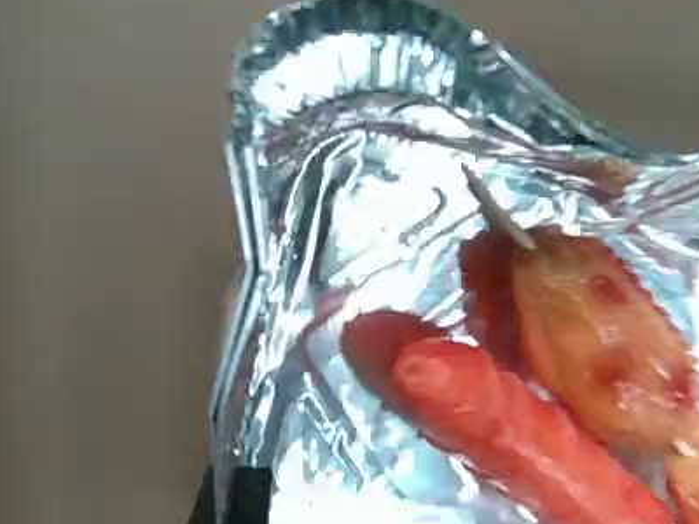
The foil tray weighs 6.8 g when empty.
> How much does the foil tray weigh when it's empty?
6.8 g
> What is the true 3D distance from the ingredients seen at x=530, y=399 to the spot at pixel x=217, y=409? Roughly is fine.
3 inches.
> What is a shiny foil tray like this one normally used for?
It is normally used for cooking, heating or serving food.
> How far back from the lens is the aluminum foil pan seen at x=362, y=84? Roughly is fine.
7 inches.
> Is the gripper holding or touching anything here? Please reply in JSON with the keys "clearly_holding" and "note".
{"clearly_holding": null, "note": "Only a dark part shows at the bottom edge, by the tray's rim, so it isn't clear whether it is gripping or touching it."}
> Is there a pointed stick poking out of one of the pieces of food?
Yes, a pointed stick is poking out of one of them.
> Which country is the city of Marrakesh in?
Marrakesh is in Morocco.
